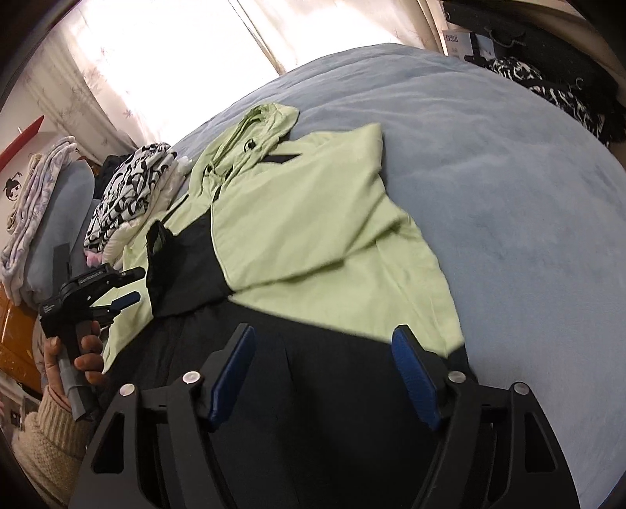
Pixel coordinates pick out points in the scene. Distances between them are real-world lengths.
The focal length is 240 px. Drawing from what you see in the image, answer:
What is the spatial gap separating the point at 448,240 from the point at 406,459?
8.11 inches

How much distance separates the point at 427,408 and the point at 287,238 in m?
0.252

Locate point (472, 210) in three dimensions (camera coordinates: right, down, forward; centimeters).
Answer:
(17.9, -5.1, 22.9)

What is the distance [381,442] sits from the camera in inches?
5.28

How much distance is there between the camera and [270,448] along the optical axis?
15.8cm

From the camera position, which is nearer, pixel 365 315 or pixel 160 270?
pixel 365 315

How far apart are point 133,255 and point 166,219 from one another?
0.473 ft

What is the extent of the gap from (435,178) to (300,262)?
206mm

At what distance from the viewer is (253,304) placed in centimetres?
27.3

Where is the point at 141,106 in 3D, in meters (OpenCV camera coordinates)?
(-1.294, -1.136, 1.229)

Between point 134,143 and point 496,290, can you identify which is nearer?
point 496,290

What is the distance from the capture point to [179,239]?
43.8cm

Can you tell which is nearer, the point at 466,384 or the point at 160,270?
the point at 466,384

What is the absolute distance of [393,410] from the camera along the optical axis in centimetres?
14.8

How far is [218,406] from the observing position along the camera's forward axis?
0.063 meters

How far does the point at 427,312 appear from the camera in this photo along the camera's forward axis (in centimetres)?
18.8

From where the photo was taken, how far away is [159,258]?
39.0 centimetres

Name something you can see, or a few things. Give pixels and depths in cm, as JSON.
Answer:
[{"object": "black hem", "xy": [313, 392], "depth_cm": 18.1}]
